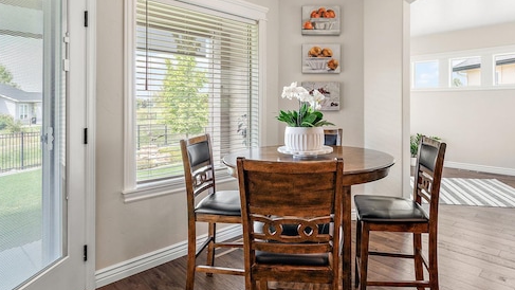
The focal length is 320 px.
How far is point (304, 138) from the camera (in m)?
2.004
